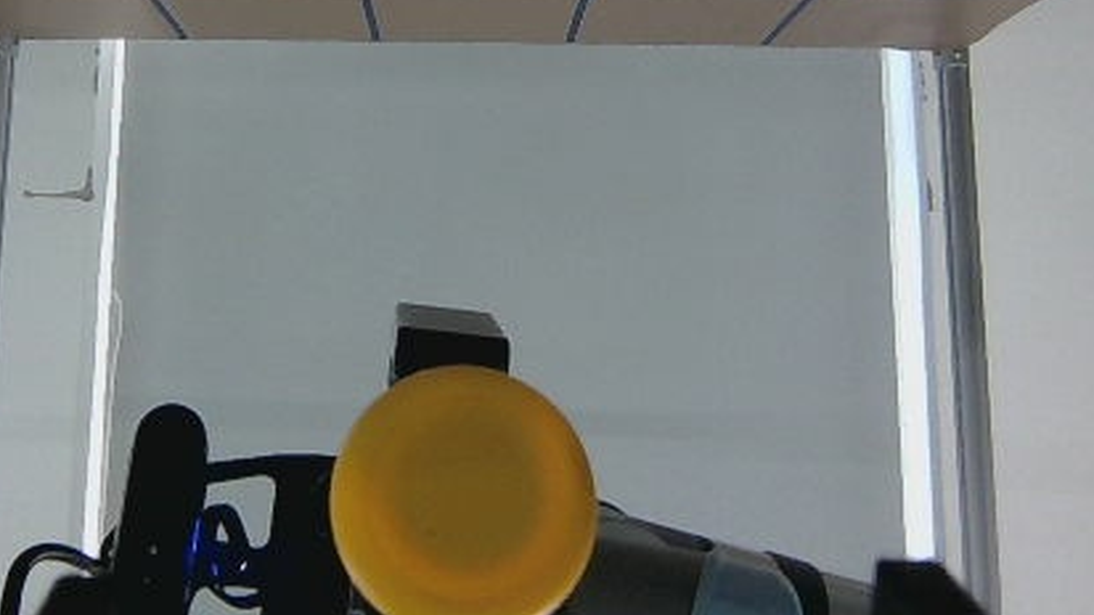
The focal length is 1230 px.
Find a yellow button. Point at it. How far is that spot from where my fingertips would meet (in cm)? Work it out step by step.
Where the fingertips would meet: pixel (490, 595), depth ≈ 16.0 cm
Yellow button: pixel (462, 483), depth ≈ 17.7 cm
Forward = object depth - fingertip depth = 17.7 - 16.0 = 1.7 cm
Right of the fingertips ≈ -0.3 cm
Down from the fingertips ≈ -1.0 cm
Distance = sqrt(forward^2 + right^2 + down^2) = sqrt(1.7^2 + (-0.3)^2 + (-1.0)^2) = 2.0 cm
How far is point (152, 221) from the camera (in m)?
2.60
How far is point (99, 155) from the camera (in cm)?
262.3
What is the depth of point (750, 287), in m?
2.50
